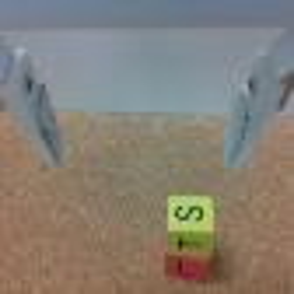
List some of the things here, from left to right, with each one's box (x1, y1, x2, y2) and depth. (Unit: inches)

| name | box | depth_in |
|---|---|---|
| red letter block | [164, 245, 206, 284] | 11.9 |
| yellow letter block | [168, 196, 214, 259] | 11.0 |

